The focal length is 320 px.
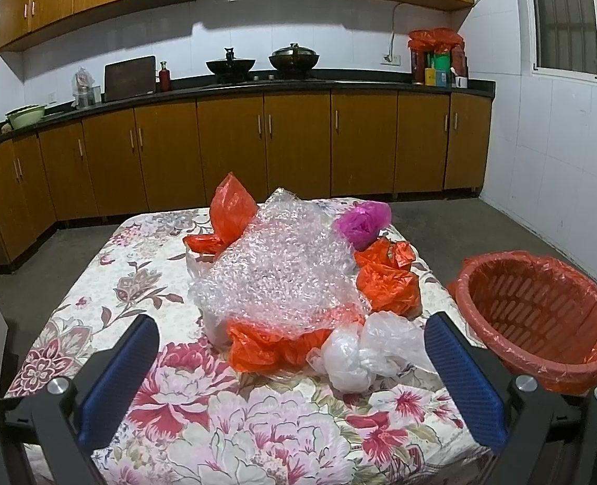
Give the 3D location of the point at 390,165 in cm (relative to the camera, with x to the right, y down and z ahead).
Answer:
(57.8, -48.1, 191.5)

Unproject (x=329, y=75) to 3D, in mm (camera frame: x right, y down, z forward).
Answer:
(227, -1202, 2095)

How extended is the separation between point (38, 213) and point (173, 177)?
97.3cm

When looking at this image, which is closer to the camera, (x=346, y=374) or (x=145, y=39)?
(x=346, y=374)

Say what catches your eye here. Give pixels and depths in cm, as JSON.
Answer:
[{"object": "table", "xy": [212, 431], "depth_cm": 23.5}]

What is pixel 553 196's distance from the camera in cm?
138.3

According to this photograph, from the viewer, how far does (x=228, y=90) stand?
5.238 feet

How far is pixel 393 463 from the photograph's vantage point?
205 mm

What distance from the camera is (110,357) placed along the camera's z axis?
8.0cm

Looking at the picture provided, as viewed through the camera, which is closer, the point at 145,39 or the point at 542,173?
the point at 542,173

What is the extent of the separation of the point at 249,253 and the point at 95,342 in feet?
0.74

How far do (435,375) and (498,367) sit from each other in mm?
237

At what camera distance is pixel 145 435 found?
22.3 cm

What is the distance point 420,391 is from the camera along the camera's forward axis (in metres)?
0.27

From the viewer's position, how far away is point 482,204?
2014 mm

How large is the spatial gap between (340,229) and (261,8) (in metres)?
2.17

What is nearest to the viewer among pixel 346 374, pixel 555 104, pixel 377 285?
pixel 346 374

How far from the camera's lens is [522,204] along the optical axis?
1668 millimetres
